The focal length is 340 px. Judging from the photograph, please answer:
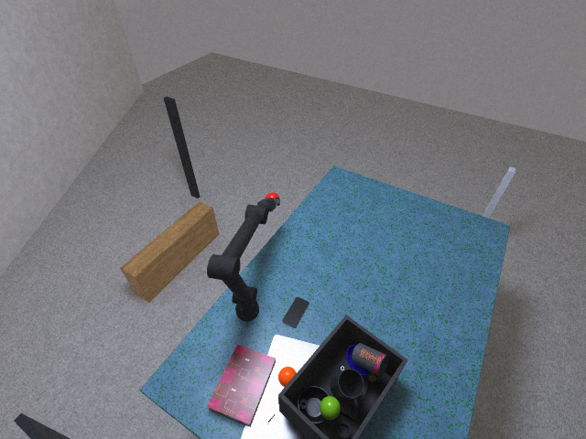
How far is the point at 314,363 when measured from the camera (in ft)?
3.973

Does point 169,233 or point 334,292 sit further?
point 169,233

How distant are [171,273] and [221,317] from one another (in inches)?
52.25

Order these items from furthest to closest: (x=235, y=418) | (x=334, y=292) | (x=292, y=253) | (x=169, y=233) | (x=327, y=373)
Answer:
(x=169, y=233), (x=292, y=253), (x=334, y=292), (x=327, y=373), (x=235, y=418)

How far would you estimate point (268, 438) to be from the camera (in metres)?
1.145

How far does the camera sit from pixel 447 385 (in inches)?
49.86

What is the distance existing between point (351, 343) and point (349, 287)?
282mm

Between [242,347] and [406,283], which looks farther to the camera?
[406,283]

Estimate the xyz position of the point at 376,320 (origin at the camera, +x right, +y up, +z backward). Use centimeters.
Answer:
(36.1, -43.6, -145.4)

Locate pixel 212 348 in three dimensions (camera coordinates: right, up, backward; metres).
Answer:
(-0.324, -0.525, -1.366)

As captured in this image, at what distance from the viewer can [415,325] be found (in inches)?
56.64

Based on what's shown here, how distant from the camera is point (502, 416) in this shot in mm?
1991

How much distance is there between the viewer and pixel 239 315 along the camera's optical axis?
1.435 metres

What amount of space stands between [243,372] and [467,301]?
3.369 feet

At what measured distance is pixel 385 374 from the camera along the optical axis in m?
1.290

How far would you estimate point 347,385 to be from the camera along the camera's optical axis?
121.6cm

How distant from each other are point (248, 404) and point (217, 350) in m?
0.258
